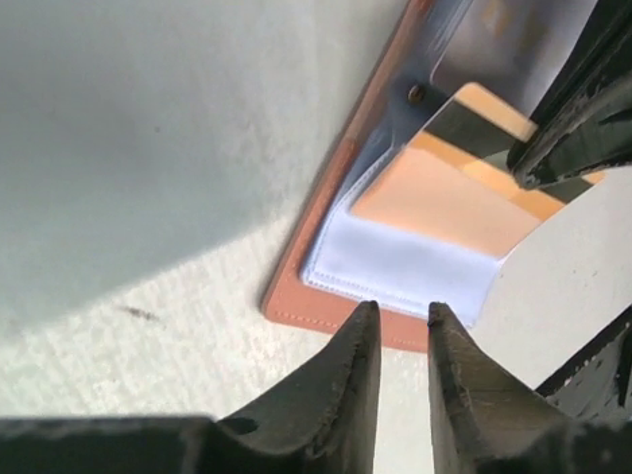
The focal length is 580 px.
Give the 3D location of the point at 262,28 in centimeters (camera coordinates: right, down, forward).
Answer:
(-1.2, -5.1, 14.5)

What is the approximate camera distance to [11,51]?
12.0 cm

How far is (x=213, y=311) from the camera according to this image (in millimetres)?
169

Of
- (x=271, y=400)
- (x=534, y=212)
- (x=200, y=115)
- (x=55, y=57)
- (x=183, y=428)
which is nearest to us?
(x=183, y=428)

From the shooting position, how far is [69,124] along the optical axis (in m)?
0.130

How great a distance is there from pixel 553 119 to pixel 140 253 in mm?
121

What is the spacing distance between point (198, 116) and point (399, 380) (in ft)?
0.455

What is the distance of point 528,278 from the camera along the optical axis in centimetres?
26.4

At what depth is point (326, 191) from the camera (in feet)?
0.570

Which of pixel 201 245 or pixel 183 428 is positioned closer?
pixel 183 428

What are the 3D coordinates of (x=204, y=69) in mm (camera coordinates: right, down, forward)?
(-25, -39, 141)

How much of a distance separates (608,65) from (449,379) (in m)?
0.104

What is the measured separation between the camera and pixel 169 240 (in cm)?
15.3

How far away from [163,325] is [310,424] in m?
0.096

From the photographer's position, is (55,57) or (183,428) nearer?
(183,428)

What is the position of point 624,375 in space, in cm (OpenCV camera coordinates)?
(21.6, 9.7, 37.6)

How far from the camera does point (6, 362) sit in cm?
14.2

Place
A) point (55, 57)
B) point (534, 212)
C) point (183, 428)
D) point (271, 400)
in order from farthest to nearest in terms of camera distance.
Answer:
1. point (534, 212)
2. point (55, 57)
3. point (271, 400)
4. point (183, 428)

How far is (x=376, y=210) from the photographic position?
0.603 ft

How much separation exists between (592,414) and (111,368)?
0.335m

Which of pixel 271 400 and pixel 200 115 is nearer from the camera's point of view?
pixel 271 400

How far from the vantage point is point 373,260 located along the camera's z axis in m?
0.197

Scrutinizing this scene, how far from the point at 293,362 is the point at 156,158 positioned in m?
0.085
